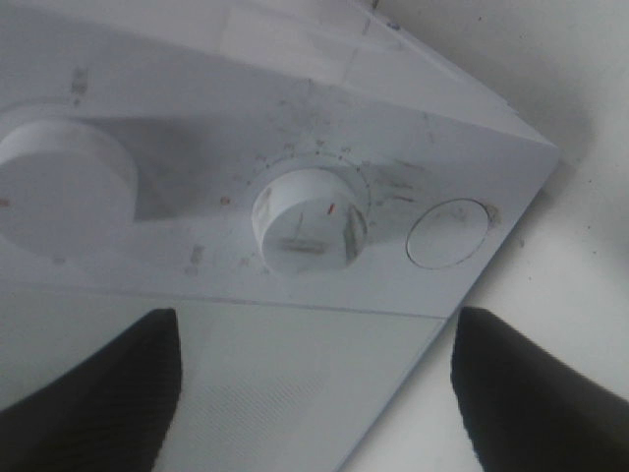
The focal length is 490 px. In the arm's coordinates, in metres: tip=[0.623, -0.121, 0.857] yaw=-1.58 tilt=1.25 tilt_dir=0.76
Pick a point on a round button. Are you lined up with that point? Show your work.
Round button: pixel (450, 231)
Going straight down, the gripper lands at: (618, 365)
Offset right in the image ~ -0.028 m
Offset up in the image ~ 0.051 m
Image right, in the arm's axes = (cos(yaw), sin(yaw)) = (cos(-1.58), sin(-1.58)) = (-0.009, -1.000)
Image up, in the arm's axes = (-sin(yaw), cos(yaw)) = (1.000, -0.009)
Move = offset right * image right + offset up * image up = -0.028 * (-0.009, -1.000) + 0.051 * (1.000, -0.009) = (0.051, 0.028) m
New position = tip + move = (0.623, -0.121) + (0.051, 0.028) = (0.674, -0.093) m
Distance to move = sqrt(0.051**2 + 0.028**2) = 0.058 m
Lined up (within 0.02 m)? 0.058 >= 0.02, so no
